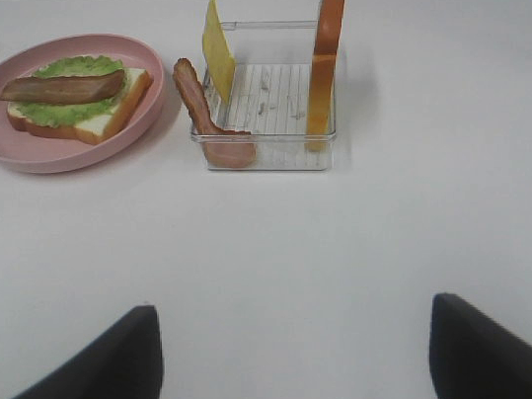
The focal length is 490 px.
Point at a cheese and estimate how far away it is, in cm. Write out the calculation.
Position in the image: (221, 62)
Endpoints: (206, 12), (229, 95)
Size in pixels = √((229 − 206)² + (95 − 12)²) = 86 px
True size ≈ 8.7 cm
Depth = focal length × true size ÷ size in pixels = 490 × 8.7 ÷ 86 = 49.6 cm
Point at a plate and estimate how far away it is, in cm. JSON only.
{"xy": [22, 151], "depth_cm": 49.1}
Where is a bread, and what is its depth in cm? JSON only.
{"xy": [98, 128], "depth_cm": 48.3}
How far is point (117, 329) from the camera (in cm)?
10.2
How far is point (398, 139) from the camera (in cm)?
49.1
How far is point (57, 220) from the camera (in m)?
0.441
